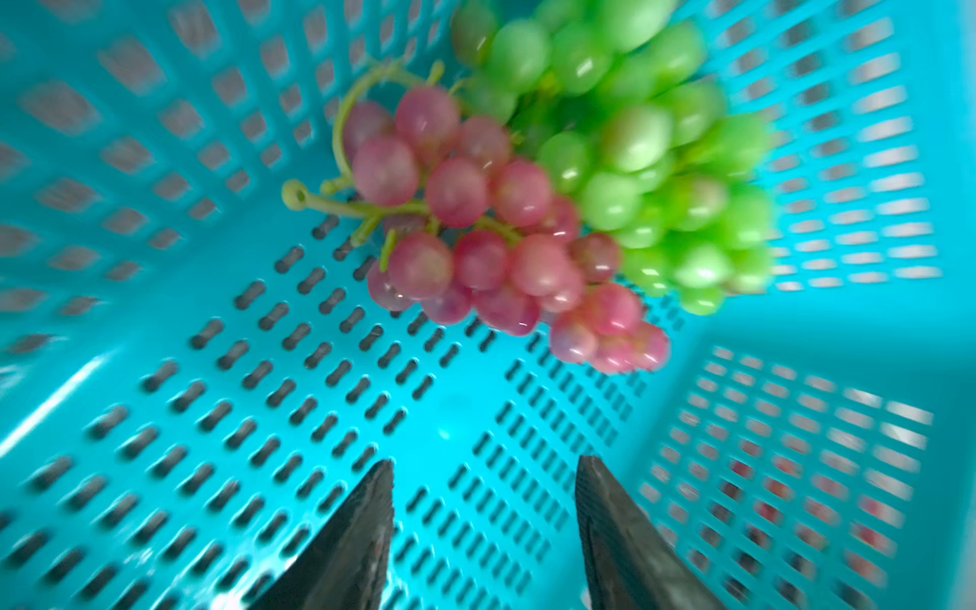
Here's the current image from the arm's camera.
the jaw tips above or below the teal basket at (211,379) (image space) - below
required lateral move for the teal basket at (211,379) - left
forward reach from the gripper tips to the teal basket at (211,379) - 0.017 m
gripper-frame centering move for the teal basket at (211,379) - 0.081 m to the left, 0.021 m up
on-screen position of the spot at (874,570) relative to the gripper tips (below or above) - below
